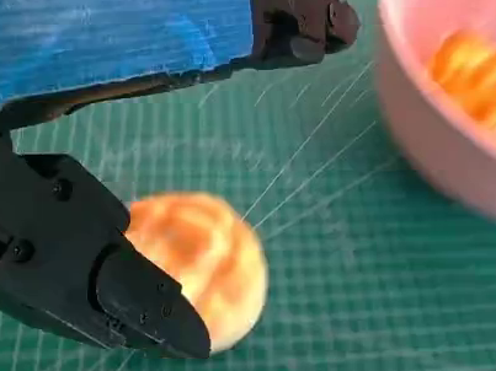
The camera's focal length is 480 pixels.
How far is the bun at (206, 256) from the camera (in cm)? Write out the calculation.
True size ≈ 7.3 cm
Edges: (161, 194), (255, 323)
Size in the image = √((255 - 161)² + (323 - 194)²) = 160 px
Distance from the camera = focal length × true size / size in the image = 480 × 7.3 / 160 = 21.9 cm
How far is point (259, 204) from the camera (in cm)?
27.2
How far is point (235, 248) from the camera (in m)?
0.215
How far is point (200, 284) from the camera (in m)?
0.202
